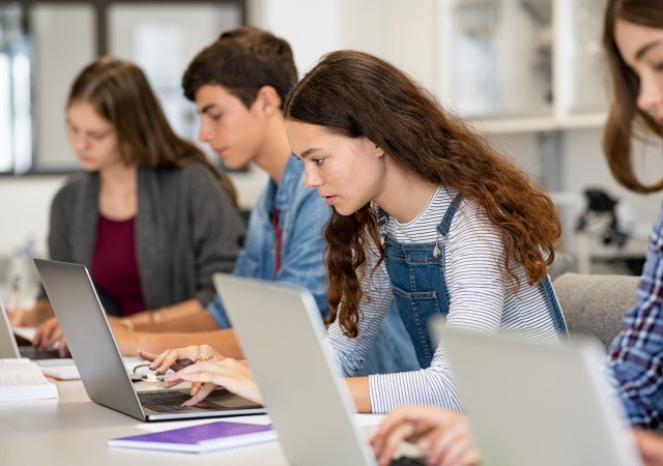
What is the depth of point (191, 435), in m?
2.003
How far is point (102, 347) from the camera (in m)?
2.203
